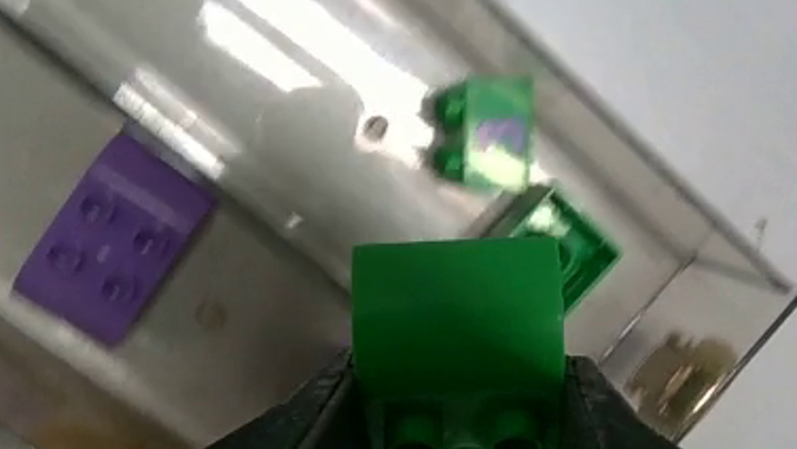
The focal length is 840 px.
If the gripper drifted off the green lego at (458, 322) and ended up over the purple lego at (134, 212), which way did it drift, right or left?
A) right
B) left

B

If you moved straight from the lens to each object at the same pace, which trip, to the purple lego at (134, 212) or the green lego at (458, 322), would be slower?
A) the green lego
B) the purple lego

B

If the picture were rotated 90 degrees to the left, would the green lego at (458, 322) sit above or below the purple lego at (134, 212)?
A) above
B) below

A

